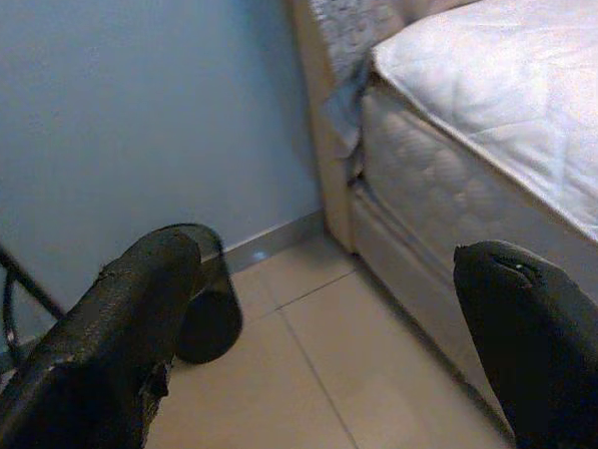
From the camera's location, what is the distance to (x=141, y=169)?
0.881m

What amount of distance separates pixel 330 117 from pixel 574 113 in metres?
0.398

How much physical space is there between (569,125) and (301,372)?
2.147ft

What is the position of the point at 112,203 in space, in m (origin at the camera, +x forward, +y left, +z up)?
(0.890, 0.403, 0.044)

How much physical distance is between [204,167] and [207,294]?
11.01 inches

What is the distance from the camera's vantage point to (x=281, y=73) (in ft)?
2.952

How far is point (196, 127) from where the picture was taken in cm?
88.3

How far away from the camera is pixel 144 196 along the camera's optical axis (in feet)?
2.980

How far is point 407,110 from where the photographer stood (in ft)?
2.095

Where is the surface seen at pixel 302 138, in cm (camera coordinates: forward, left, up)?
(99.1, -0.6, 20.4)

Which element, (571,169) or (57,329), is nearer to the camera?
(57,329)

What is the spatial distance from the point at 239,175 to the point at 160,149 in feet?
0.614

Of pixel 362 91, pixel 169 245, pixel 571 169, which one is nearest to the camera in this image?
pixel 169 245

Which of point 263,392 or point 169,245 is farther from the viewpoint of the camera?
point 263,392

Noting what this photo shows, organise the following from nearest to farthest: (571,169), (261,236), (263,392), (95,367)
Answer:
(95,367), (571,169), (263,392), (261,236)

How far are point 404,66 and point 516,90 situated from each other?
180 mm

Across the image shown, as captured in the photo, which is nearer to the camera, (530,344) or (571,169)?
(530,344)

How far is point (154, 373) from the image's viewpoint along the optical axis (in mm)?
74

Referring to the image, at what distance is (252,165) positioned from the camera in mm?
974

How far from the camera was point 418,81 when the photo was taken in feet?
2.059

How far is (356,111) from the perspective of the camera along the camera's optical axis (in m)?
0.761

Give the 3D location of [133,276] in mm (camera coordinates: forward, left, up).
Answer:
(73, 29, -9)

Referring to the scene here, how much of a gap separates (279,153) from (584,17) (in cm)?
61.4
